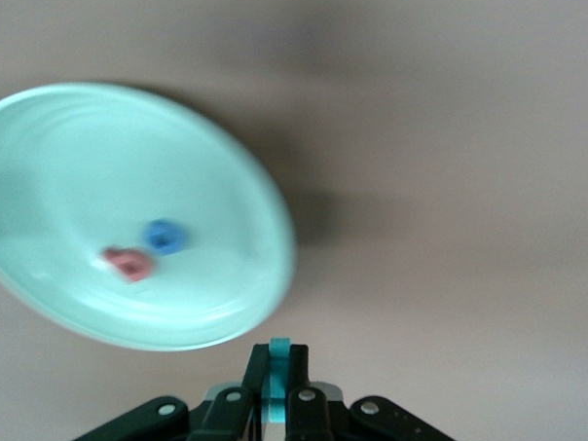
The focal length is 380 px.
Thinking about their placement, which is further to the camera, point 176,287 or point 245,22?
point 176,287

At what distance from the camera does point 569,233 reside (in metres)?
0.240

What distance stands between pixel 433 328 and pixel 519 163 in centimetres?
14.6

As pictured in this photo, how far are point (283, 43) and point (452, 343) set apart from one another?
10.28 inches

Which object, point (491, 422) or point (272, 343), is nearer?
point (272, 343)

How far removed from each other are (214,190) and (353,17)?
4.80 inches

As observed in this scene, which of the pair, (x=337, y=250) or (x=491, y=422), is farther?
(x=491, y=422)

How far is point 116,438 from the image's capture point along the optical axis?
9.6 centimetres

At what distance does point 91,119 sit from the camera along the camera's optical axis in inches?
8.30

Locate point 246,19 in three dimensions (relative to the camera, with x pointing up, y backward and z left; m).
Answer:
(0.098, -0.185, 0.023)

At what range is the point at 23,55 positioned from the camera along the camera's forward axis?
20.0cm

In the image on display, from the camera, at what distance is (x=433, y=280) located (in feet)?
0.884

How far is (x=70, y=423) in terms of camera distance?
0.414 metres

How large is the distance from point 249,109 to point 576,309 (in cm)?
27.9

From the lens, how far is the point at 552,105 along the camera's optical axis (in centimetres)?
19.7

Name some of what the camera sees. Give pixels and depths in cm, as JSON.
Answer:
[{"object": "green plate", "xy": [47, 132], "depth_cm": 21.5}]

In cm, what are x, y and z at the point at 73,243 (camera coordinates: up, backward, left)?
(-1.6, -26.3, 15.3)

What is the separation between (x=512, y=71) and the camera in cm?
18.9
